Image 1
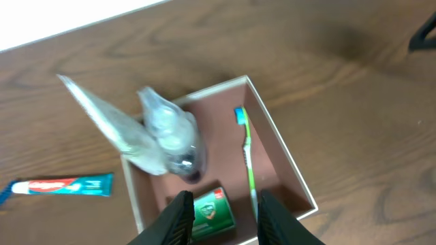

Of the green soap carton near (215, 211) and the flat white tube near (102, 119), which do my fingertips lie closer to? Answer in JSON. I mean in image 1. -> {"estimate": "flat white tube"}
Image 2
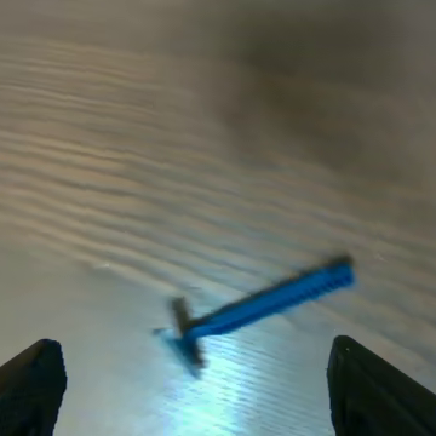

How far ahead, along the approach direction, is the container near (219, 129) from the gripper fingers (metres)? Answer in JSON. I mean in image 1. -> {"estimate_m": 0.26}
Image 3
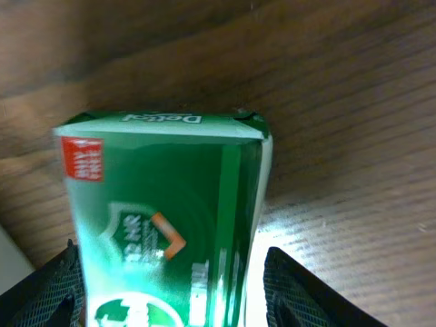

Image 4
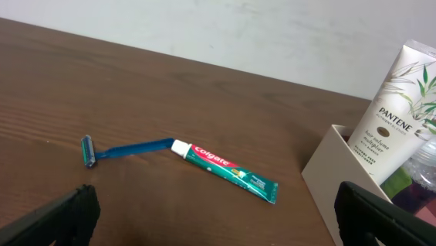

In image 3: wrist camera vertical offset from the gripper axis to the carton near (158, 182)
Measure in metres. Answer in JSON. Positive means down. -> {"down_m": -0.04}
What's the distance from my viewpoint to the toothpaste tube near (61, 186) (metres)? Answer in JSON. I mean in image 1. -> {"estimate_m": 0.33}
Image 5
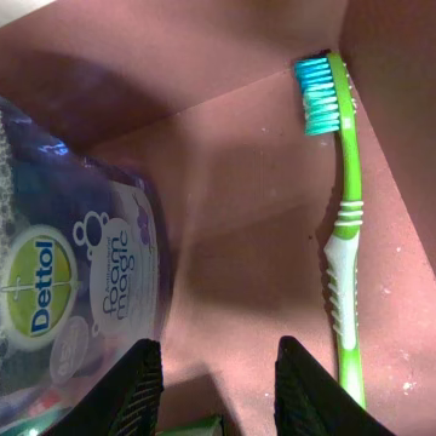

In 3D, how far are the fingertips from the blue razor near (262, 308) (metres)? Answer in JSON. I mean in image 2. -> {"estimate_m": 0.14}
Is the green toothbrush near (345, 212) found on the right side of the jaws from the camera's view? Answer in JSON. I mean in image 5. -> {"estimate": true}
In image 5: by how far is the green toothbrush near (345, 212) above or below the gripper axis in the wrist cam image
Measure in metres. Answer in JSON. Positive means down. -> {"down_m": -0.01}
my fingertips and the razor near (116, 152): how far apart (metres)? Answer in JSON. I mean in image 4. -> {"estimate_m": 0.25}
